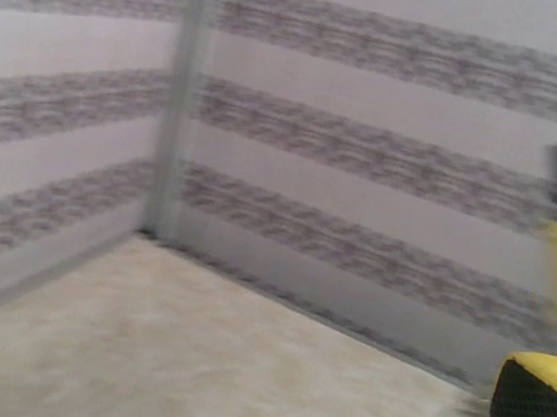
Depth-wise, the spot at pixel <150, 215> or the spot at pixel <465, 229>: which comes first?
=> Closer: the spot at pixel <465, 229>
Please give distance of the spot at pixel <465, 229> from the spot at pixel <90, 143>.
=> Roughly 474 millimeters in a straight line.
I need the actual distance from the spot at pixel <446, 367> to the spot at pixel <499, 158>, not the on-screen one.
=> My estimate is 282 millimeters.
